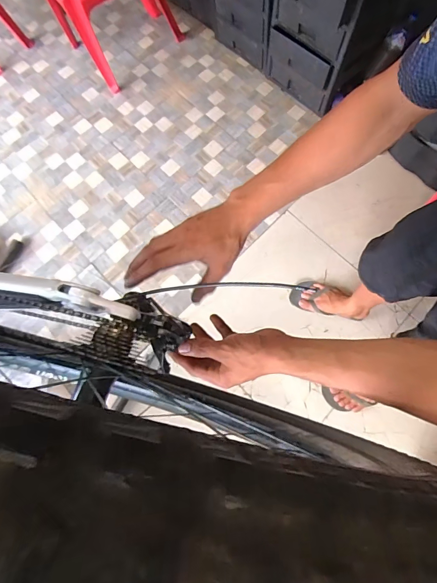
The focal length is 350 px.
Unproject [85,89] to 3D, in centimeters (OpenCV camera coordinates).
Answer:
(-63.7, -98.3, 159.2)

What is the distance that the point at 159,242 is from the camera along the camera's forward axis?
0.460 meters

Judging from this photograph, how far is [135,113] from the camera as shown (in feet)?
5.115

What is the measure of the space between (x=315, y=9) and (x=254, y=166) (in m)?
0.604

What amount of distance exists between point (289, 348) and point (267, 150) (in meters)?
1.212

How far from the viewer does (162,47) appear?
1.607 meters

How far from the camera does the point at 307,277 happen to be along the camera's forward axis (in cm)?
131.7

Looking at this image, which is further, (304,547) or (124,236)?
(124,236)

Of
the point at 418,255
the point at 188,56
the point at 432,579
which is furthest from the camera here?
the point at 188,56

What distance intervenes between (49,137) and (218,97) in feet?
2.614

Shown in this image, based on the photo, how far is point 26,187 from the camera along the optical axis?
1.529 metres

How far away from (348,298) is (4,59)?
2.013 meters

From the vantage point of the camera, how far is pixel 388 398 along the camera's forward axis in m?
0.385

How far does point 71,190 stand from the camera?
151.9cm

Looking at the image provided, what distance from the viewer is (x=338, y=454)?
1.408ft

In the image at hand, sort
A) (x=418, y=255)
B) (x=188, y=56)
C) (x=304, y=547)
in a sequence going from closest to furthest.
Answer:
(x=304, y=547)
(x=418, y=255)
(x=188, y=56)

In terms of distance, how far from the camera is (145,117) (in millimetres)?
1538

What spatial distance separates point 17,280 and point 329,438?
425mm

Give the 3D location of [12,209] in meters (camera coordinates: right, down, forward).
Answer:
(-0.846, -0.363, 1.494)

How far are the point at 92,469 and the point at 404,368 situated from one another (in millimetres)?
367

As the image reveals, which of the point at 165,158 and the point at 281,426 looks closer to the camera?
the point at 281,426

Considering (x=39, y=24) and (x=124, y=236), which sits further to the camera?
(x=39, y=24)

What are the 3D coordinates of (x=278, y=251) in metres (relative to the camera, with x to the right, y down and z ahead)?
(0.239, -0.174, 1.356)
